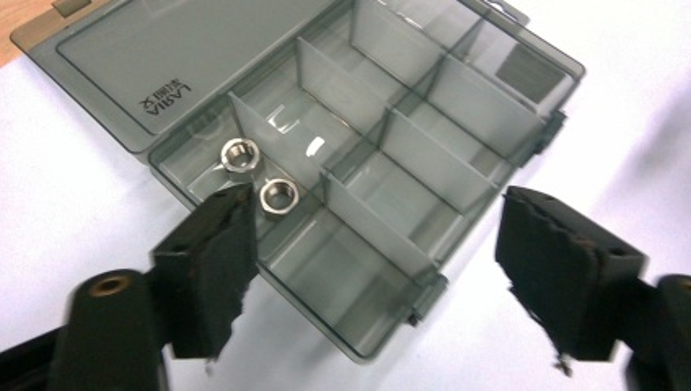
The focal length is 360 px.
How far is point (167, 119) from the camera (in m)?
0.186
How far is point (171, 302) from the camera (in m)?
0.067
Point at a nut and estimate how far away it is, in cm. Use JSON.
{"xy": [279, 197], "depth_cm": 19.3}
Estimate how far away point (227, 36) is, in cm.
22.3
